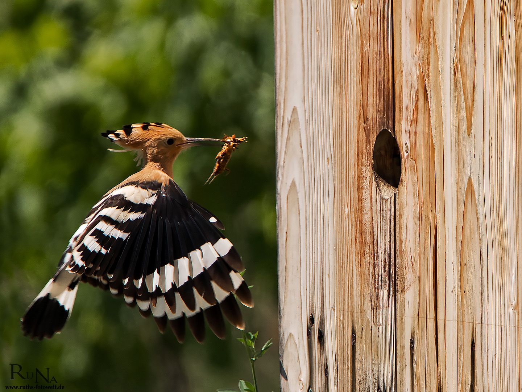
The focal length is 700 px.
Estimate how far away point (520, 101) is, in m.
0.473
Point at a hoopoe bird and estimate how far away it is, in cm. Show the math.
Location: (150, 248)
Edges: (40, 339), (211, 140)
Apparent size = √((211 − 40)² + (339 − 140)²) = 262 px
Real size ≈ 24.1 cm
Distance from the camera = focal length × real size / apparent size = 700 × 24.1 / 262 = 64.4 cm
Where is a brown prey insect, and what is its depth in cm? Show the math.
Location: (225, 155)
Edges: (208, 183), (235, 135)
Apparent size = √((235 − 208)² + (183 − 135)²) = 55 px
Real size ≈ 5.4 cm
Distance from the camera = focal length × real size / apparent size = 700 × 5.4 / 55 = 68.7 cm
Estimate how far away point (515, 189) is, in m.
0.475
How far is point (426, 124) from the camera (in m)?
0.499
